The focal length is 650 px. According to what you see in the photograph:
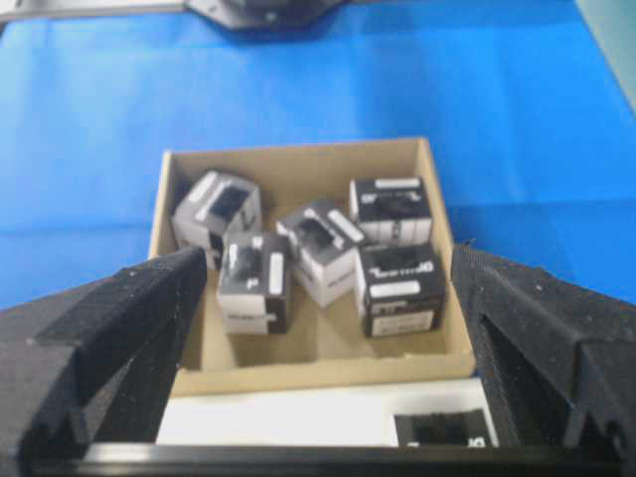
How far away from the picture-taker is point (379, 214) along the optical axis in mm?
500

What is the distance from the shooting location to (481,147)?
61.7 centimetres

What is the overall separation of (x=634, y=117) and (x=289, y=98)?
1.131 ft

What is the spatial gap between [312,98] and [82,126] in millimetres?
233

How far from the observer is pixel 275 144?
24.69 inches

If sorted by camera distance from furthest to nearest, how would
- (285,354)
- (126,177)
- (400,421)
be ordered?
(126,177), (285,354), (400,421)

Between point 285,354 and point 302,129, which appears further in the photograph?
point 302,129

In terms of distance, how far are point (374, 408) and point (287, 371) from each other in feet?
0.219

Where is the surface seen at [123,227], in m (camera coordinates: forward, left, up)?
(0.567, 0.167, 0.018)

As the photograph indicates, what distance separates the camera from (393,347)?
0.492 m

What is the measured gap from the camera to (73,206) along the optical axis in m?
0.583

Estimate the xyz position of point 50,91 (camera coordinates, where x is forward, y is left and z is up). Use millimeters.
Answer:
(682, 278, 165)

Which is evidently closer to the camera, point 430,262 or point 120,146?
point 430,262

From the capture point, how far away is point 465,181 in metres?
0.591

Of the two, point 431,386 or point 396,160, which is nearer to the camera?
point 431,386

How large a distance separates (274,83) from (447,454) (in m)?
0.638

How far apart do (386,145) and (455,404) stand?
21.7 cm

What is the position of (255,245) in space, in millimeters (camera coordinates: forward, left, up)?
(488, 44, 1)

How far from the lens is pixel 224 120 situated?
64.9 cm

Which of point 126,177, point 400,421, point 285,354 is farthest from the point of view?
point 126,177

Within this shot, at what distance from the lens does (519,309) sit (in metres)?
0.113

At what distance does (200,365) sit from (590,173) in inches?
15.32

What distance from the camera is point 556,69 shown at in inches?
26.76
